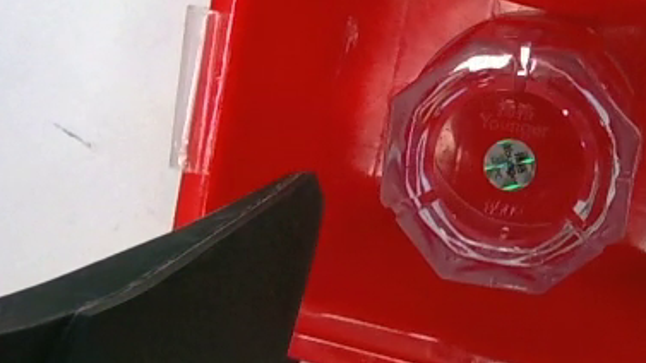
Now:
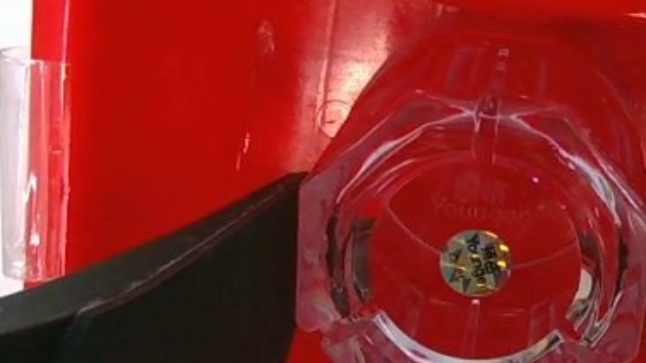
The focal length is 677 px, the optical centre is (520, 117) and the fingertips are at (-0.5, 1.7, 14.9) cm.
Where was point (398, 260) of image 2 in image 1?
[455, 160]
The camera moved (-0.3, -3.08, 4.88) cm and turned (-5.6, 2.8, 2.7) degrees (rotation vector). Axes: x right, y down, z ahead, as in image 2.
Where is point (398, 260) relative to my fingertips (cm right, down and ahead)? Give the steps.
Match in image 1: (455, 160)
Lens distortion: small
Without the rotation = (455, 160) rotated by (5.6, -2.8, -2.7) degrees = (422, 98)
Disparity in y = 98 - 260 = -162 px
Pixels from centre = 98 - 117 = -19 px
Depth = (focal length * move down - pixels from centre * move ahead) / disparity = (677 * (-3.08) - (-19) * 4.88) / (-162) = (-2085.16 - (-92.72)) / (-162) = -1992.44 / (-162) = 12.3 cm
Right of the camera = (x - centre x) * depth / focal length = (398 - 520) * 12.3 / 677 = -2.2 cm
Down from the camera = (y - centre y) * depth / focal length = (260 - 117) * 12.3 / 677 = 2.6 cm
Offset = (right, down, depth) - fingertips = (-2.2, 2.6, 12.3) - (-0.5, 1.7, 14.9) = (-1.7, 0.9, -2.6) cm
Between the fingers? maybe
